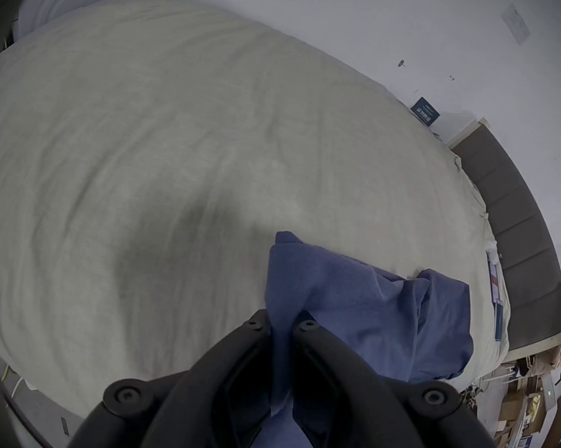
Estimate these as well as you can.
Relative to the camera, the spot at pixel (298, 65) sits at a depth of 17 inches.
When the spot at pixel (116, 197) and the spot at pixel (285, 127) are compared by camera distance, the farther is the spot at pixel (285, 127).
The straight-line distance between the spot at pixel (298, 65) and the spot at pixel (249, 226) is 19 inches.
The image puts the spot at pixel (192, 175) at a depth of 7 inches.
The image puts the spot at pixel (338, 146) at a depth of 12 inches.
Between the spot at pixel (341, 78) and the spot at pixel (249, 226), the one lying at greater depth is the spot at pixel (341, 78).
